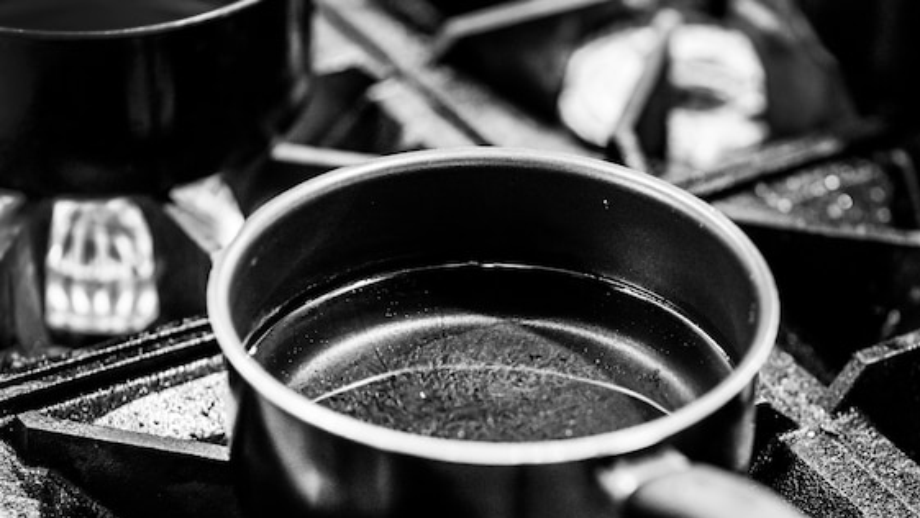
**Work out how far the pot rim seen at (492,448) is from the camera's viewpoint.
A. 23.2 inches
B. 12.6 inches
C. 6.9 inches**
A

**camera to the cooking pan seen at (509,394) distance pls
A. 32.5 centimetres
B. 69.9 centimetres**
B

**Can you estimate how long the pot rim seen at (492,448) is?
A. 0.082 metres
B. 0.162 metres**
B

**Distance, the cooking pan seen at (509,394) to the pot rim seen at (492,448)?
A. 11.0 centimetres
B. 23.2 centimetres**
A

